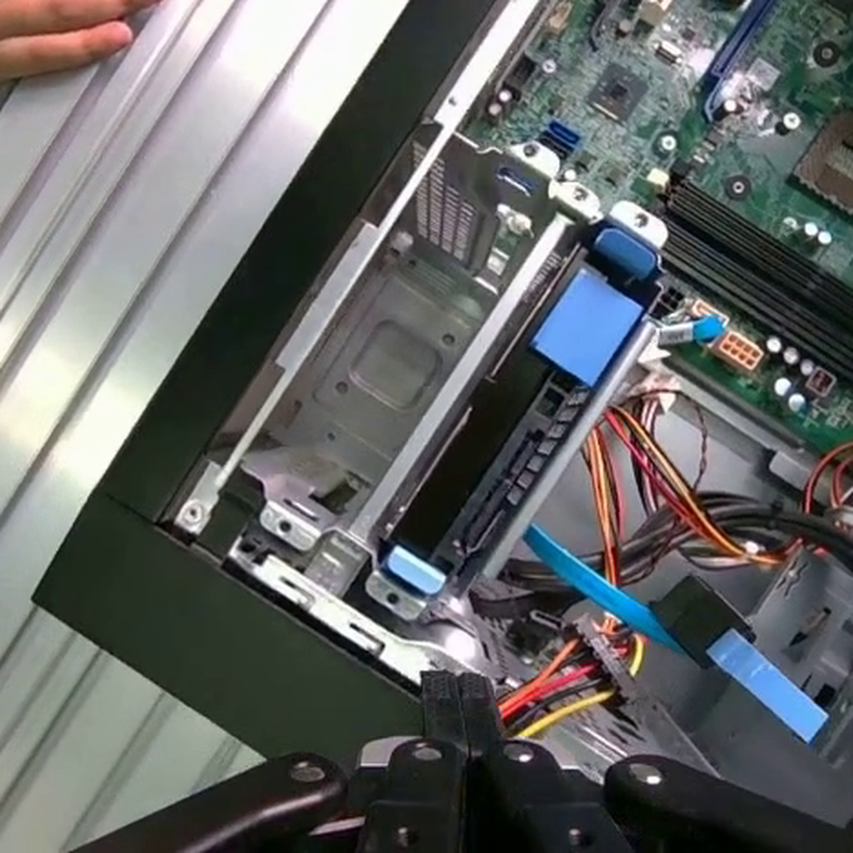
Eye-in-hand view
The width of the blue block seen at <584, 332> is 2.1 cm.
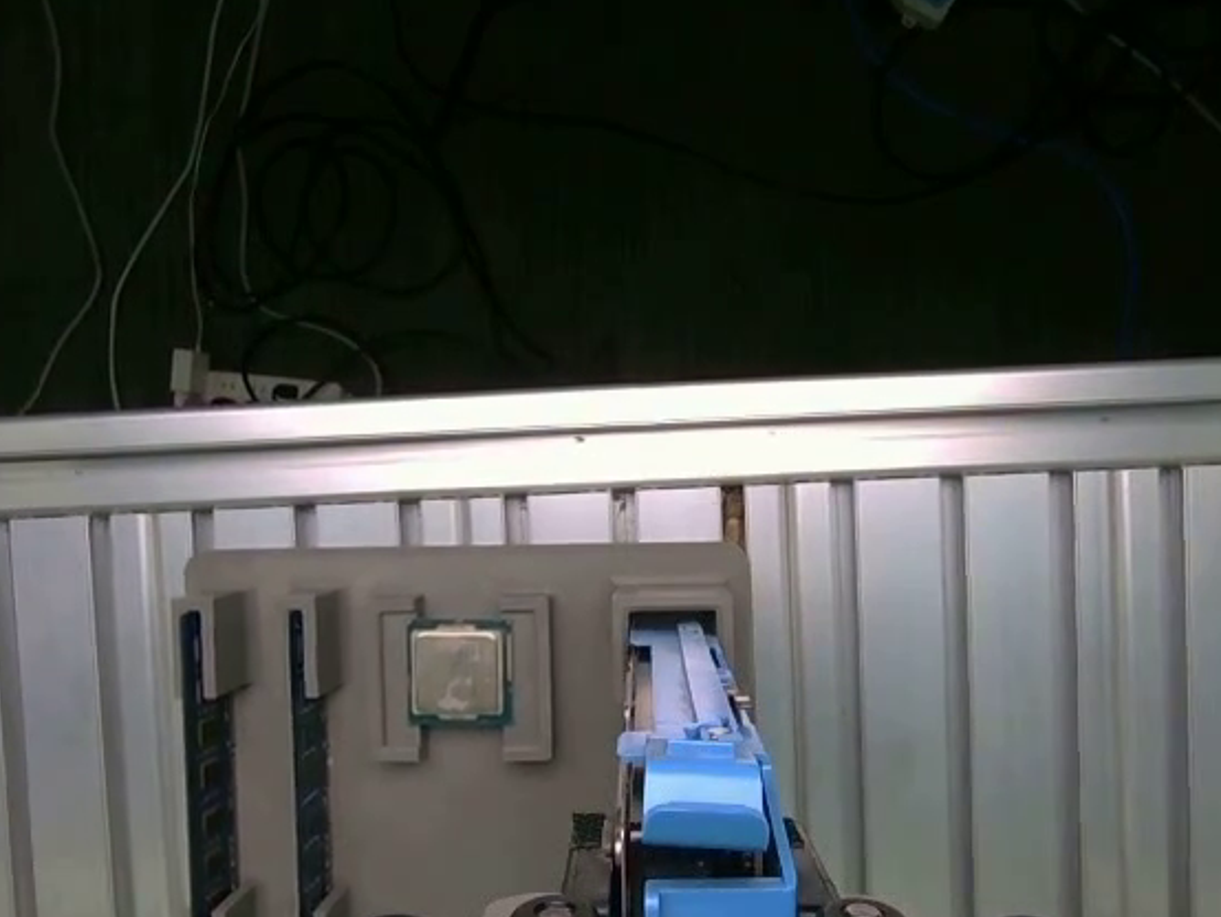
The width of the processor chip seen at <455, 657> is 3.4 cm.
